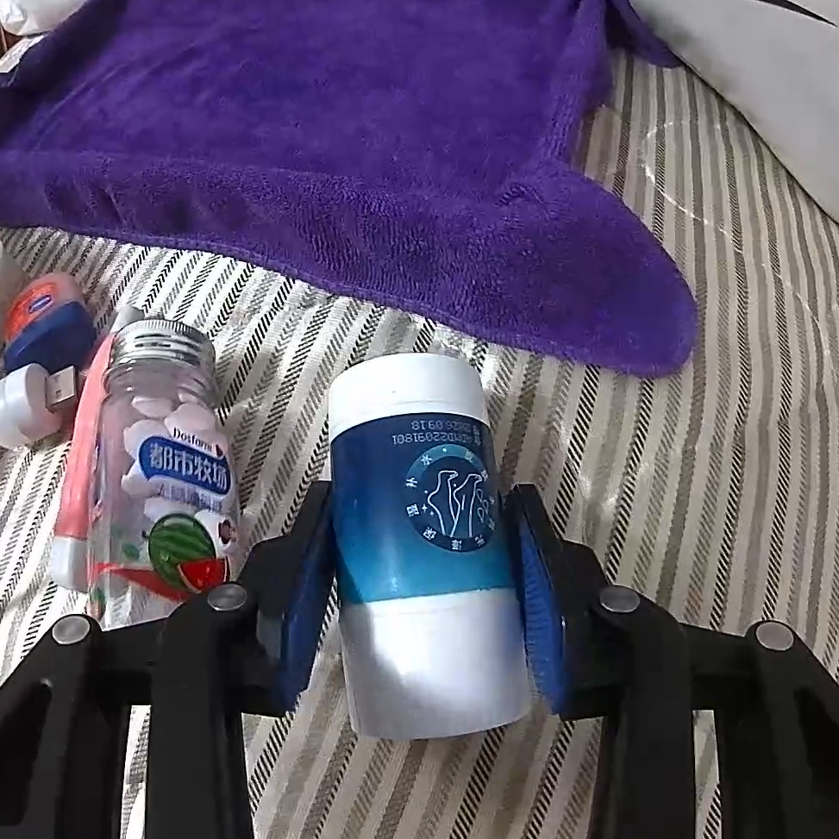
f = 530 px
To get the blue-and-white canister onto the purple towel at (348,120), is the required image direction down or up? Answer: up
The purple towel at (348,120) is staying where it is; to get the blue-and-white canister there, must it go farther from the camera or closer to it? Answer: farther
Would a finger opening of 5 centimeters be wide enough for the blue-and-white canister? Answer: yes
